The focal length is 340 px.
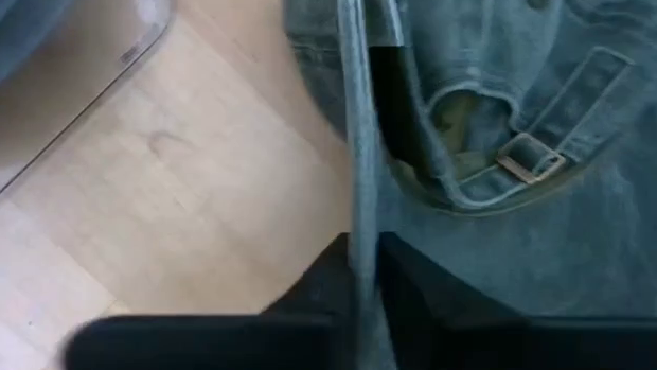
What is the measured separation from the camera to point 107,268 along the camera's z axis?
0.126 m

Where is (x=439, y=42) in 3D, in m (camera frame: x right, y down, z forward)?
(0.041, -0.053, 0.128)

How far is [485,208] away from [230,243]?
0.103 metres

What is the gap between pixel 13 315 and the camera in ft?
0.392

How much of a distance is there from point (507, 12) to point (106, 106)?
0.163m

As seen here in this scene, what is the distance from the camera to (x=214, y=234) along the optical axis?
0.133 meters

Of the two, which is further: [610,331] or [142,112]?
[142,112]

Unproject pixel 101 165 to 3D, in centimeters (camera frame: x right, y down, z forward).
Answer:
(-8.7, -0.7, 13.0)

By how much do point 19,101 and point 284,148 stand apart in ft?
0.324

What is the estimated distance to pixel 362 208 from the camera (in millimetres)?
84

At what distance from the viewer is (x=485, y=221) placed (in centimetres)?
14.5

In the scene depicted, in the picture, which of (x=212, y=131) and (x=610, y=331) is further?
(x=212, y=131)

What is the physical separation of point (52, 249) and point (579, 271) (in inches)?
8.38

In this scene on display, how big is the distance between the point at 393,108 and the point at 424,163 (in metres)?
0.025

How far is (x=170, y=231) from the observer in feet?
0.429

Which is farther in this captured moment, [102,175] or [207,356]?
[102,175]

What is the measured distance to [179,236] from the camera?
13.1 cm

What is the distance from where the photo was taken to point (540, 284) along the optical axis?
5.80 inches

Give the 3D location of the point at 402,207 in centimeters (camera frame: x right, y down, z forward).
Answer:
(2.9, 0.9, 13.7)

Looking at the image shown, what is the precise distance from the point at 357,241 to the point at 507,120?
9.6cm

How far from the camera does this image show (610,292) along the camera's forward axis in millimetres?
149
